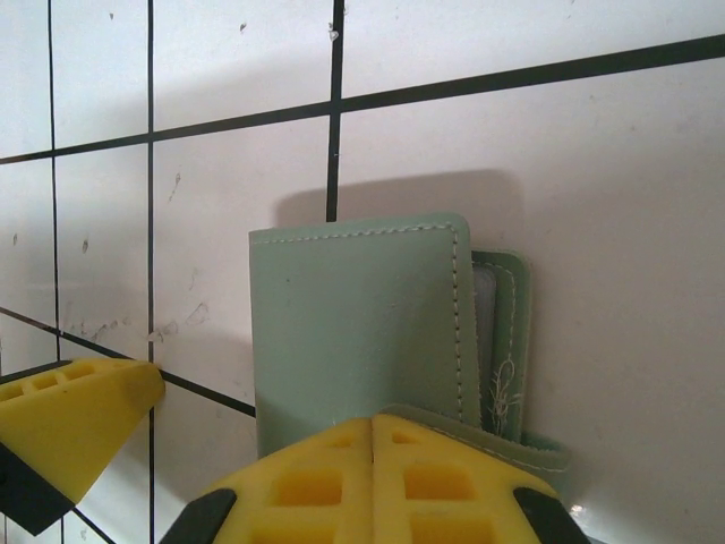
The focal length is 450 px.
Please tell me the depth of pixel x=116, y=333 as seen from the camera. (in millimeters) Somewhere near 213 millimeters.
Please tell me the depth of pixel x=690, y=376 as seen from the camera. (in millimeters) Somewhere near 83 millimeters.
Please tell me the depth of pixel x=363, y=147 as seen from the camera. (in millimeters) Somewhere near 124 millimeters.
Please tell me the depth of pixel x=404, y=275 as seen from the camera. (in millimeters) Somewhere near 94 millimeters.
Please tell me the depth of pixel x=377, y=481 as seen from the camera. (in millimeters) Somewhere near 65 millimeters.
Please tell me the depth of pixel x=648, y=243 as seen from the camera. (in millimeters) Somewhere near 86 millimeters.
